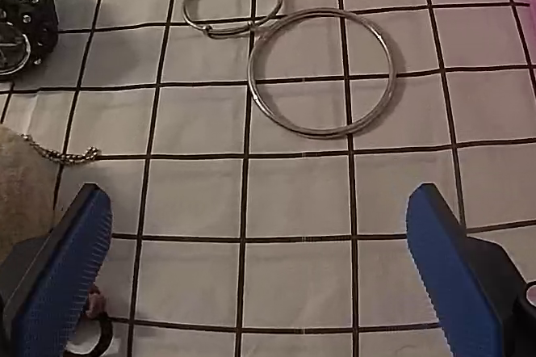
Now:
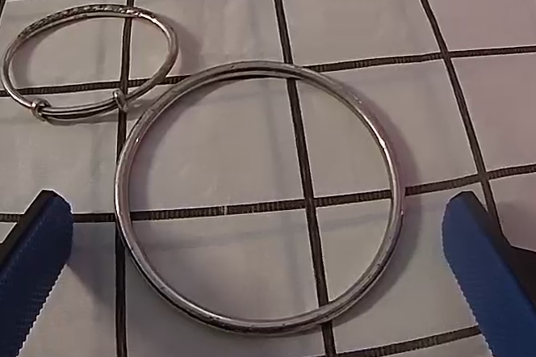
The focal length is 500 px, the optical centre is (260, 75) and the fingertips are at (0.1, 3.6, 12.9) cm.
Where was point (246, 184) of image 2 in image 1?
[315, 67]
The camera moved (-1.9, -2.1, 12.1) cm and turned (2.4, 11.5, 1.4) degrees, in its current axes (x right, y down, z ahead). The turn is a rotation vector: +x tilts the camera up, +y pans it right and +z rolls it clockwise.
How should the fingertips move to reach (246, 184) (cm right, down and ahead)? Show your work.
Match in image 1: (315, 67)
Lens distortion: small
Without the rotation = (315, 67) rotated by (-2.4, -11.5, -1.4) degrees = (214, 88)
Shift in y = 88 − 184 = -96 px
Pixels from centre = 88 − 75 = 13 px
Depth = (focal length × move down − pixels from centre × move ahead) / shift = (500 × (-2.1) − 13 × 12.1) / (-96) = (-1050 − 157.3) / (-96) = -1207.3 / (-96) = 12.6 cm
Right of the camera = (x − centre x) × depth / focal length = (246 − 260) × 12.6 / 500 = -0.4 cm
Down from the camera = (y − centre y) × depth / focal length = (184 − 75) × 12.6 / 500 = 2.7 cm
From the fingertips = (right, down, depth) − fingertips = (-0.4, 2.7, 12.6) − (0.1, 3.6, 12.9) = (-0.5, -0.9, -0.3) cm
If I closed now, would that point be between the fingertips? yes
